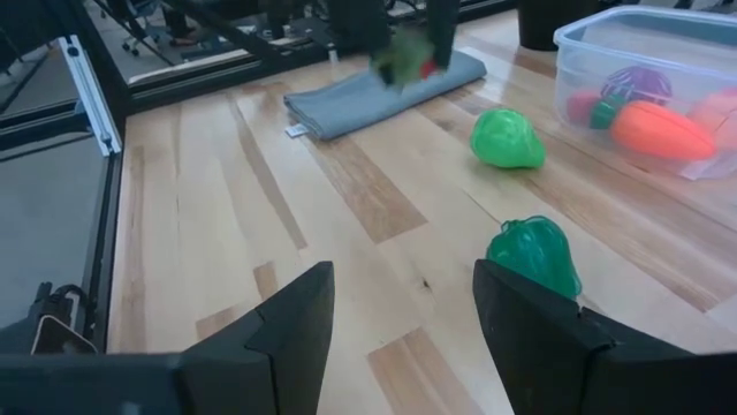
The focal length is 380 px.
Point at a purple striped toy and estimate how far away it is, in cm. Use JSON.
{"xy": [636, 82], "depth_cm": 28.5}
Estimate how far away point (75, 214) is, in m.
0.349
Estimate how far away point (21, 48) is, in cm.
376.1
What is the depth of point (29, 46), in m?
3.785
